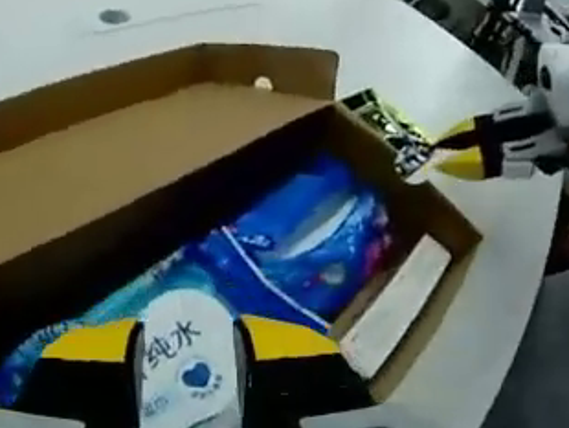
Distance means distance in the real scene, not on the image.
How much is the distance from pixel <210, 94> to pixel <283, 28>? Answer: About 262 millimeters.
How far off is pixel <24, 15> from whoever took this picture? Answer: About 363 millimeters.
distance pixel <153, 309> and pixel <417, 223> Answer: The distance is about 191 millimeters.
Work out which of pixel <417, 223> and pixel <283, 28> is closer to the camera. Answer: Pixel <417, 223> is in front.
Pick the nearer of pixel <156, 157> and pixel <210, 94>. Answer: Closer: pixel <156, 157>
